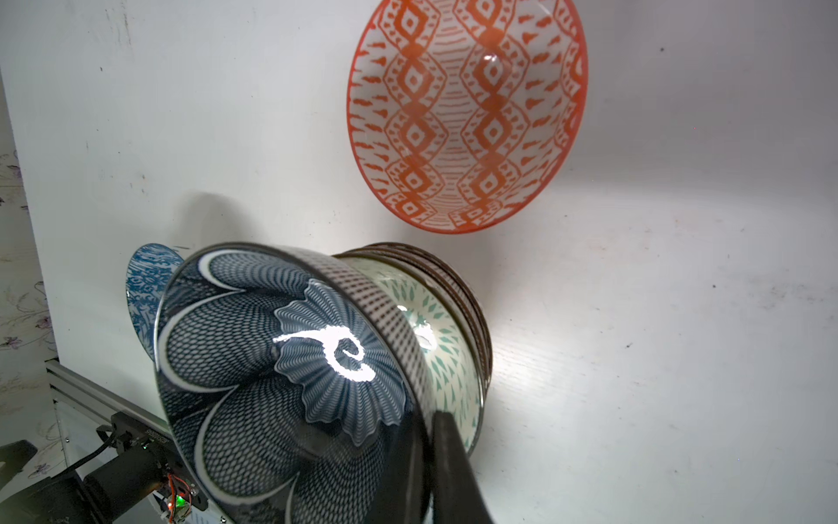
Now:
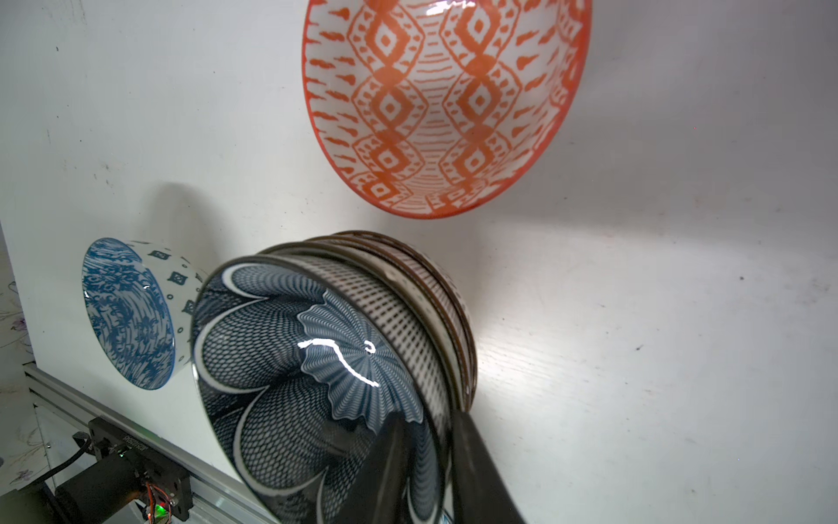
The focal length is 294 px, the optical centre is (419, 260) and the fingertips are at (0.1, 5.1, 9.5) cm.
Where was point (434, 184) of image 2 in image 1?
[454, 202]
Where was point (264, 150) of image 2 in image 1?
[297, 167]
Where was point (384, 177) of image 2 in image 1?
[412, 196]
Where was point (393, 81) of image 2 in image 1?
[418, 113]
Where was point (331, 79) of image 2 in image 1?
[369, 114]
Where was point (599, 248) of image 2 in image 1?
[595, 259]
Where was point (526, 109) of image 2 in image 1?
[533, 143]
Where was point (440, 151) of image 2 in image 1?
[458, 174]
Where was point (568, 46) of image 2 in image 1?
[568, 99]
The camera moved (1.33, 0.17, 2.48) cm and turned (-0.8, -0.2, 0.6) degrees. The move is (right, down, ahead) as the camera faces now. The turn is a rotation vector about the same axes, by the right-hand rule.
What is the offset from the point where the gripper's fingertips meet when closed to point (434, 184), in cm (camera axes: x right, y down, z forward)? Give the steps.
Same point in image 1: (454, 202)
Lens distortion: small
With the camera's turn undone = (454, 202) rotated by (0.8, 0.2, -0.6) degrees = (455, 197)
Parallax in x = 455 - 434 = 21 px
Pixels from centre = 455 - 419 = 36 px
Depth = (focal length * move right - pixels from centre * move ahead) / parallax = (294 * 1.33 - 36 * 2.48) / 21 = (391.02 - 89.28) / 21 = 301.74 / 21 = 14.4 cm
Right of the camera: about 0.7 cm
Down from the camera: about -3.5 cm
From the fingertips = (right, down, depth) - fingertips = (0.7, -3.5, 14.4) - (0.1, 5.1, 9.5) = (0.6, -8.6, 4.9) cm
Would closing now pinch that exact spot? no
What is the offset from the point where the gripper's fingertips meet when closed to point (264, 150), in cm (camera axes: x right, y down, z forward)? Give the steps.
Same point in image 1: (297, 167)
Lens distortion: small
With the camera's turn undone = (297, 167) rotated by (0.8, 0.2, -0.6) degrees = (297, 164)
Parallax in x = 297 - 264 = 33 px
Pixels from centre = 297 - 419 = -122 px
Depth = (focal length * move right - pixels from centre * move ahead) / parallax = (294 * 1.33 - (-122) * 2.48) / 33 = (391.02 - (-302.56)) / 33 = 693.58 / 33 = 21.0 cm
Right of the camera: about -11.1 cm
Down from the camera: about -7.3 cm
From the fingertips = (right, down, depth) - fingertips = (-11.1, -7.3, 21.0) - (0.1, 5.1, 9.5) = (-11.2, -12.4, 11.5) cm
Would closing now pinch that exact spot? no
